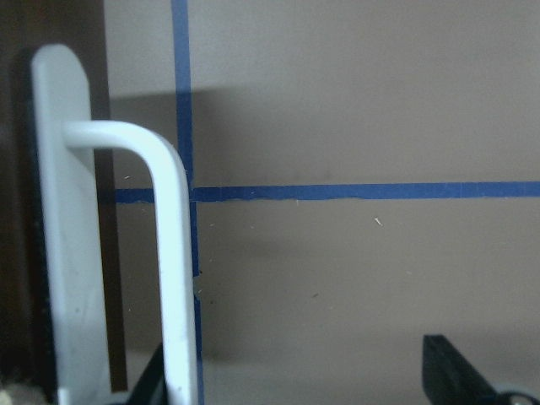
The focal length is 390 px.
Query: Would you say point <66, 133> or point <467, 62> is farther from the camera?
Result: Point <467, 62>
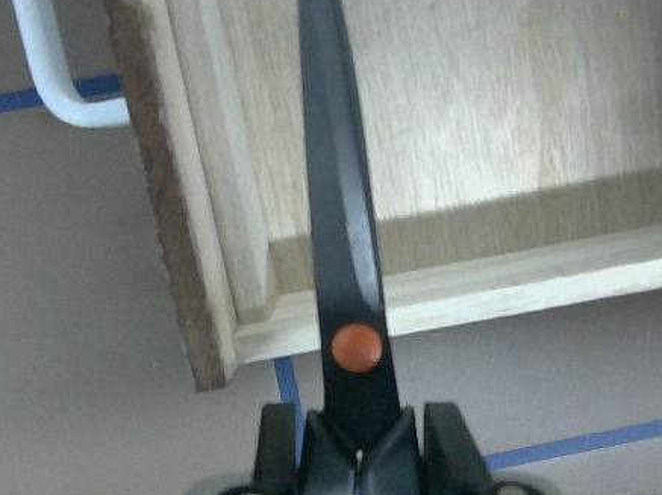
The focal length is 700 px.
Query: Would you say point <297, 329> or point <659, 454> is farther from the camera?
Result: Point <659, 454>
